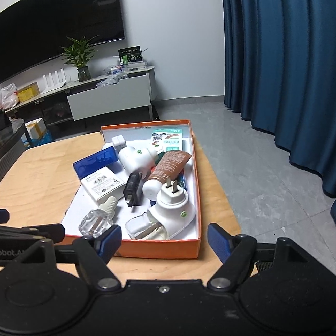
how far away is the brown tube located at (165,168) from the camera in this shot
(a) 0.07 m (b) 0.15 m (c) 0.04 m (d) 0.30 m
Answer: (d)
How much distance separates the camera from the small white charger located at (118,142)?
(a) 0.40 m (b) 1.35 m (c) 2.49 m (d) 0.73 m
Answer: (a)
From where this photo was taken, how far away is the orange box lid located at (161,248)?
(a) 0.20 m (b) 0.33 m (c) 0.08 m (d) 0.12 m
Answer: (a)
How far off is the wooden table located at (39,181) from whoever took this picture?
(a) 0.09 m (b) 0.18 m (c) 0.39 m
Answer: (c)
